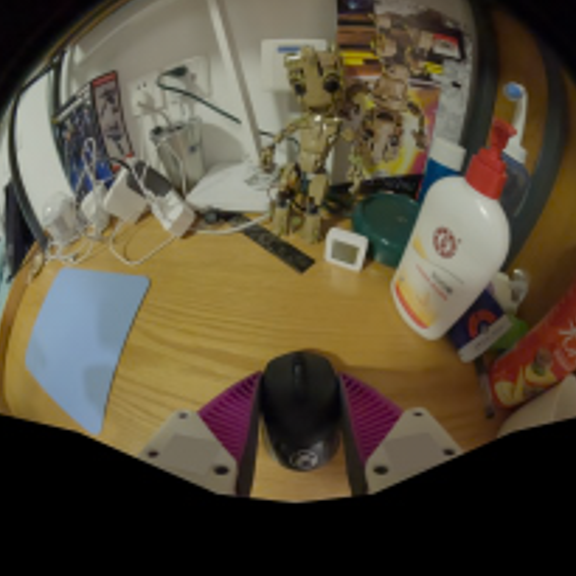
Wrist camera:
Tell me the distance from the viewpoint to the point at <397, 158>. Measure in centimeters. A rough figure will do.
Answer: 29 centimeters.
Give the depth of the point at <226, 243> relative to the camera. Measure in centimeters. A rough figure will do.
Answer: 31 centimeters.
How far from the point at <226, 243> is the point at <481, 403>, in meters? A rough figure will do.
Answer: 0.35 meters.
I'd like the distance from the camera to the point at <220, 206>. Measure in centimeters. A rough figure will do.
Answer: 33 centimeters.
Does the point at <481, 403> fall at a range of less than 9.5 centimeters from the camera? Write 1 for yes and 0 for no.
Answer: 0
